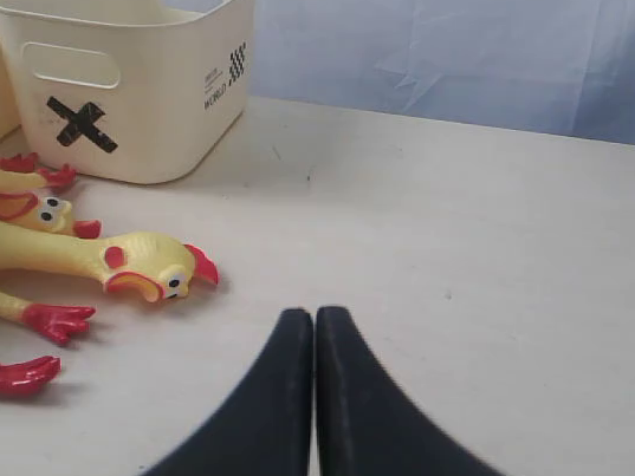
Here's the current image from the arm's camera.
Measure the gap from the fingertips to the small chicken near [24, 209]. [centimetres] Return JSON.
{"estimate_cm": 33.2}

